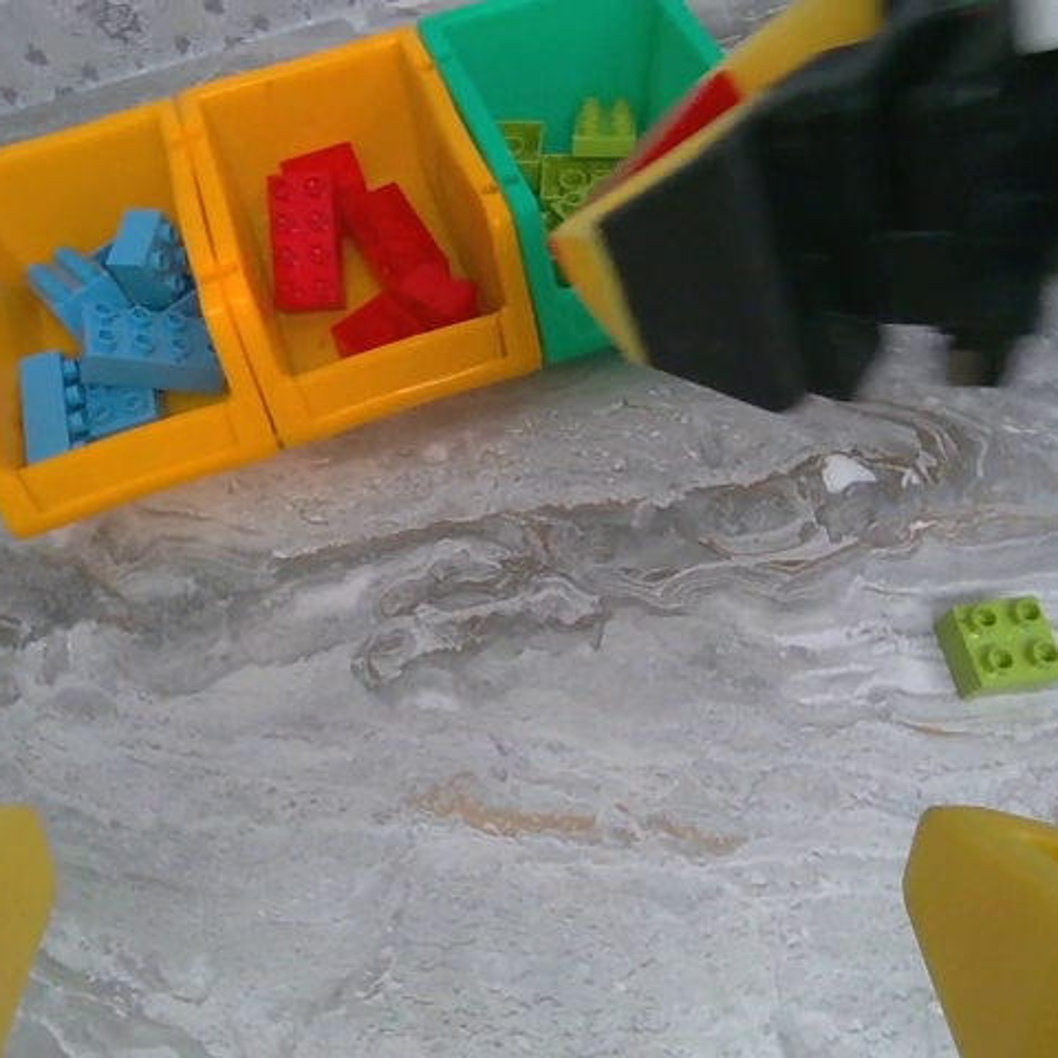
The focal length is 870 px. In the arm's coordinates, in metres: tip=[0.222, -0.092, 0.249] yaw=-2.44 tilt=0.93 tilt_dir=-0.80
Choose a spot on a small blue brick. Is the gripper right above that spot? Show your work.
Small blue brick: at (135, 347)
Going straight down, the gripper lands at: (541, 943)
Error right in the picture ≈ -0.169 m
Error up in the picture ≈ 0.238 m
Picture right, in the arm's axes = (cos(yaw), sin(yaw)) = (cos(-2.44), sin(-2.44)) = (-0.764, -0.645)
Picture up, in the arm's axes = (-sin(yaw), cos(yaw)) = (0.645, -0.764)
Move = error right × picture right + error up × picture up = -0.169 × (-0.764, -0.645) + 0.238 × (0.645, -0.764) = (0.283, -0.073) m
Target = tip + move = (0.222, -0.092) + (0.283, -0.073) = (0.505, -0.165) m
Length of the move = √(0.283² + (-0.073)²) = 0.292 m
Lined up (within 0.02 m)? 0.292 ≥ 0.02, so no
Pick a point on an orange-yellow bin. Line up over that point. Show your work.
Orange-yellow bin: at (371, 93)
Going straight down, the gripper lands at: (541, 943)
Error right in the picture ≈ -0.067 m
Error up in the picture ≈ 0.381 m
Picture right, in the arm's axes = (cos(yaw), sin(yaw)) = (cos(-2.44), sin(-2.44)) = (-0.764, -0.645)
Picture up, in the arm's axes = (-sin(yaw), cos(yaw)) = (0.645, -0.764)
Move = error right × picture right + error up × picture up = -0.067 × (-0.764, -0.645) + 0.381 × (0.645, -0.764) = (0.297, -0.248) m
Target = tip + move = (0.222, -0.092) + (0.297, -0.248) = (0.519, -0.340) m
Length of the move = √(0.297² + (-0.248)²) = 0.387 m
Lined up before the move (within 0.02 m)? 0.387 ≥ 0.02, so no
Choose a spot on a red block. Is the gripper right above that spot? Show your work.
Red block: at (307, 263)
Going straight down, the gripper lands at: (541, 943)
Error right in the picture ≈ -0.099 m
Error up in the picture ≈ 0.296 m
Picture right, in the arm's axes = (cos(yaw), sin(yaw)) = (cos(-2.44), sin(-2.44)) = (-0.764, -0.645)
Picture up, in the arm's axes = (-sin(yaw), cos(yaw)) = (0.645, -0.764)
Move = error right × picture right + error up × picture up = -0.099 × (-0.764, -0.645) + 0.296 × (0.645, -0.764) = (0.267, -0.162) m
Target = tip + move = (0.222, -0.092) + (0.267, -0.162) = (0.489, -0.254) m
Length of the move = √(0.267² + (-0.162)²) = 0.312 m
Lined up (within 0.02 m)? 0.312 ≥ 0.02, so no
